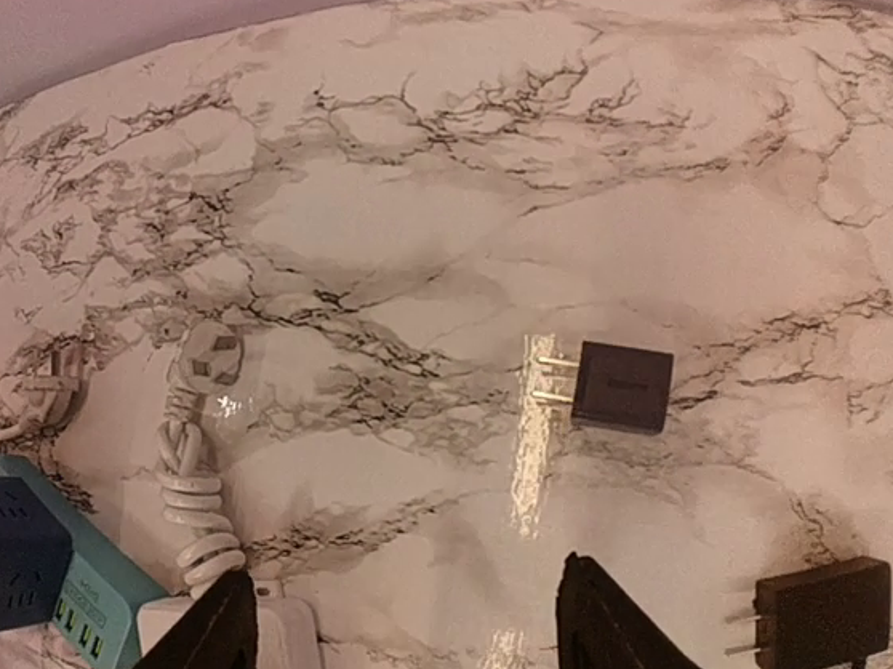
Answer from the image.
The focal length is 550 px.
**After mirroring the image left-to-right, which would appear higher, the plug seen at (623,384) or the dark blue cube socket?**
the plug

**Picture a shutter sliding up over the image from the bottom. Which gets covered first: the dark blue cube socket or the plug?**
the dark blue cube socket

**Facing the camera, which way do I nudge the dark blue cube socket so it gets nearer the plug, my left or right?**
left

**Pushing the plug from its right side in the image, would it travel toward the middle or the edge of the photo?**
the middle

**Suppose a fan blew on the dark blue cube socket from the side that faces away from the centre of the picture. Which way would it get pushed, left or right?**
right

